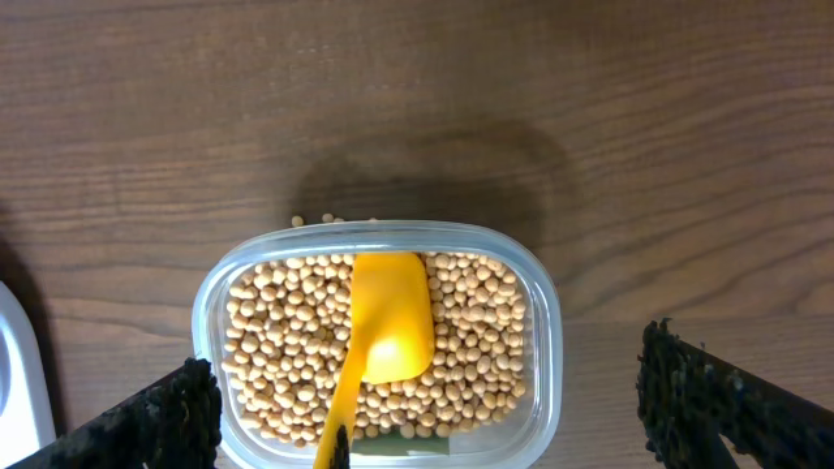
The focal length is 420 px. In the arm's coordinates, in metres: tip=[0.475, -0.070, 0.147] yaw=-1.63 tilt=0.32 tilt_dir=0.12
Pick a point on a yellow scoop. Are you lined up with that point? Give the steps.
Yellow scoop: pixel (388, 325)
Spot straight below the gripper: (426, 282)
Gap right in the image: about -0.015 m
Gap up in the image: about -0.015 m
Image right, in the arm's axes = (cos(yaw), sin(yaw)) = (cos(-1.63), sin(-1.63)) = (-0.059, -0.998)
Image up, in the arm's axes = (-sin(yaw), cos(yaw)) = (0.998, -0.059)
Move = gap right * image right + gap up * image up = -0.015 * (-0.059, -0.998) + (-0.015) * (0.998, -0.059) = (-0.014, 0.016) m
Goal = tip + move = (0.475, -0.070) + (-0.014, 0.016) = (0.461, -0.054) m
Distance to move = sqrt((-0.014)^2 + 0.016^2) = 0.021 m
Lined up (within 0.02 m)? 0.021 >= 0.02, so no
